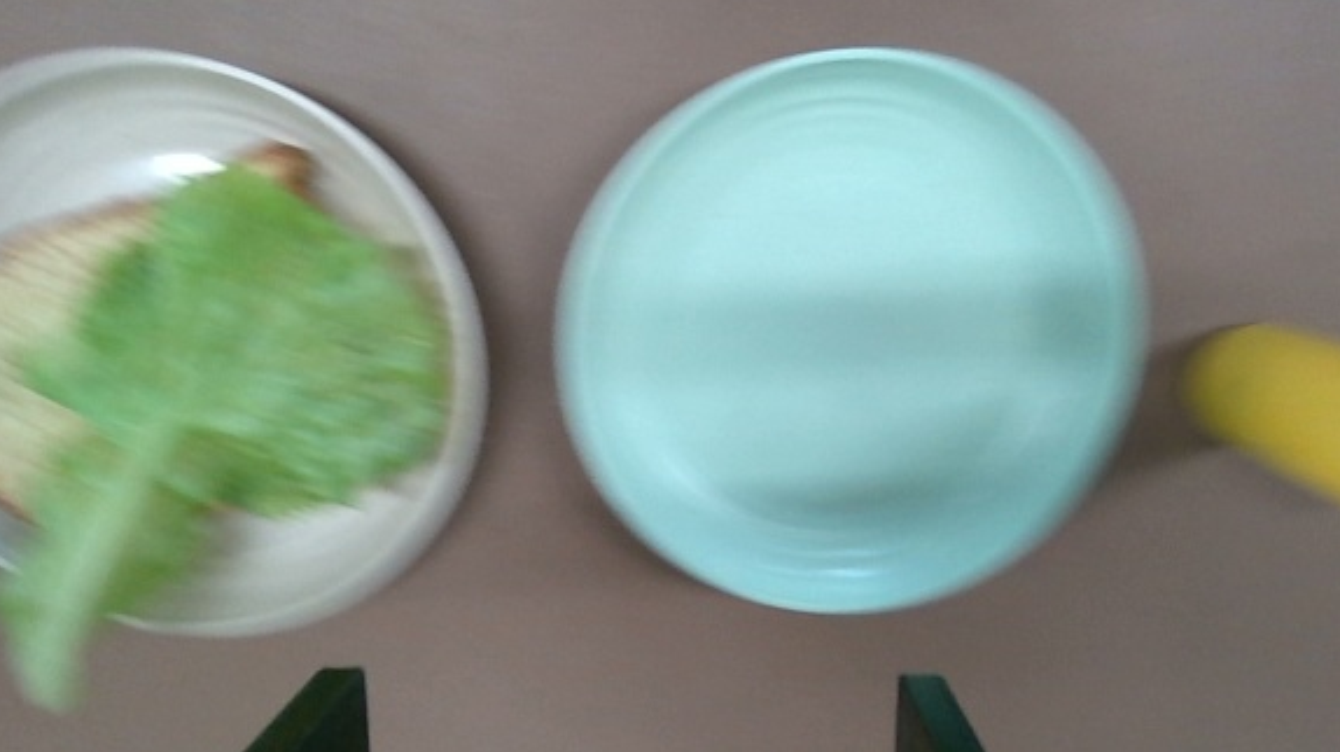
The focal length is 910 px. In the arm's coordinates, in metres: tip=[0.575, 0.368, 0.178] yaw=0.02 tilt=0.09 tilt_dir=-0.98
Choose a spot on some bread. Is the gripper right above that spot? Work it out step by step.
Bread: pixel (12, 297)
Where the gripper would land: (645, 443)
Gap right in the picture ~ -0.206 m
Gap up in the picture ~ 0.058 m
Picture right, in the arm's axes = (cos(yaw), sin(yaw)) = (cos(0.02), sin(0.02)) = (1.000, 0.020)
Picture up, in the arm's axes = (-sin(yaw), cos(yaw)) = (-0.020, 1.000)
Move = gap right * picture right + gap up * picture up = -0.206 * (1.000, 0.020) + 0.058 * (-0.020, 1.000) = (-0.207, 0.054) m
Goal = tip + move = (0.575, 0.368) + (-0.207, 0.054) = (0.368, 0.422) m
Length of the move = sqrt((-0.207)**2 + 0.054**2) = 0.214 m
Lined up (within 0.02 m)? 0.214 >= 0.02, so no
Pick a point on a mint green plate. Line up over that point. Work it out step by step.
Mint green plate: pixel (848, 321)
Where the gripper would land: (645, 443)
Gap right in the picture ~ 0.075 m
Gap up in the picture ~ 0.043 m
Picture right, in the arm's axes = (cos(yaw), sin(yaw)) = (cos(0.02), sin(0.02)) = (1.000, 0.020)
Picture up, in the arm's axes = (-sin(yaw), cos(yaw)) = (-0.020, 1.000)
Move = gap right * picture right + gap up * picture up = 0.075 * (1.000, 0.020) + 0.043 * (-0.020, 1.000) = (0.074, 0.044) m
Goal = tip + move = (0.575, 0.368) + (0.074, 0.044) = (0.649, 0.412) m
Length of the move = sqrt(0.074**2 + 0.044**2) = 0.086 m
Lined up before moving (within 0.02 m)? 0.086 >= 0.02, so no
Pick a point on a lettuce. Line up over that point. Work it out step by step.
Lettuce: pixel (253, 363)
Where the gripper would land: (645, 443)
Gap right in the picture ~ -0.124 m
Gap up in the picture ~ 0.037 m
Picture right, in the arm's axes = (cos(yaw), sin(yaw)) = (cos(0.02), sin(0.02)) = (1.000, 0.020)
Picture up, in the arm's axes = (-sin(yaw), cos(yaw)) = (-0.020, 1.000)
Move = gap right * picture right + gap up * picture up = -0.124 * (1.000, 0.020) + 0.037 * (-0.020, 1.000) = (-0.125, 0.035) m
Goal = tip + move = (0.575, 0.368) + (-0.125, 0.035) = (0.450, 0.403) m
Length of the move = sqrt((-0.125)**2 + 0.035**2) = 0.130 m
Lined up before moving (within 0.02 m)? 0.130 >= 0.02, so no
